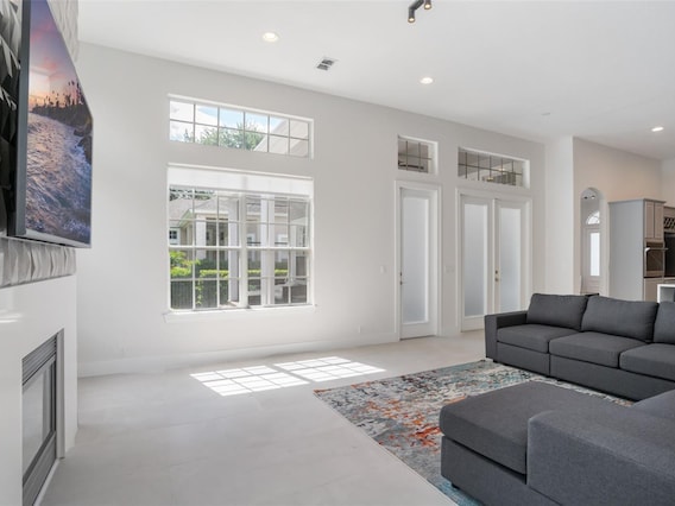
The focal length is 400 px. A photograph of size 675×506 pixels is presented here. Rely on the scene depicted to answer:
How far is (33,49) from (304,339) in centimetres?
429

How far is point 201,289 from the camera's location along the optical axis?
4.90 meters

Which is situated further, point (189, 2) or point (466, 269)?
point (466, 269)

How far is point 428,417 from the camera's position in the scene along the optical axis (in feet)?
10.1

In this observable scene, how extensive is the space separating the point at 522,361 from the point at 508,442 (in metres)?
2.77

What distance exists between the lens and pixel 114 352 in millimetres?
4370

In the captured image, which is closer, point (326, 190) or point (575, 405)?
point (575, 405)

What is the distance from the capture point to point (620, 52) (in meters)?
4.29

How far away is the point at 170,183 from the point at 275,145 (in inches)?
55.1

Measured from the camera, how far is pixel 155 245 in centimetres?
458

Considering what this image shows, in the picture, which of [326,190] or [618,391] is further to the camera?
[326,190]

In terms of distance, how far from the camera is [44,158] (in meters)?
1.68

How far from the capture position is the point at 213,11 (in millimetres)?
3705

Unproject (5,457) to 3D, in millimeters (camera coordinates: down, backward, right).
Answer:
(726, -1468, -1175)

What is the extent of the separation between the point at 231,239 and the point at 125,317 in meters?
1.45

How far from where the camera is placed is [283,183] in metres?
5.29

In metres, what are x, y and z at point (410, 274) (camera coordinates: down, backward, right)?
(0.34, -6.20, 1.14)

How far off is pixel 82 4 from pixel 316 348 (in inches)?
171

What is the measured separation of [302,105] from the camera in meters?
5.34

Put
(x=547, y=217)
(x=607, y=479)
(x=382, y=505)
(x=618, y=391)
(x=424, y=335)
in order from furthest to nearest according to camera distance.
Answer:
(x=547, y=217), (x=424, y=335), (x=618, y=391), (x=382, y=505), (x=607, y=479)

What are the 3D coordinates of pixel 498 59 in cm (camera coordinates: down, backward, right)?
(-219, -452, 183)

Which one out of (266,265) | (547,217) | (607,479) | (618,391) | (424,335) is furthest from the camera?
(547,217)

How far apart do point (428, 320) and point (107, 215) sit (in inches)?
181
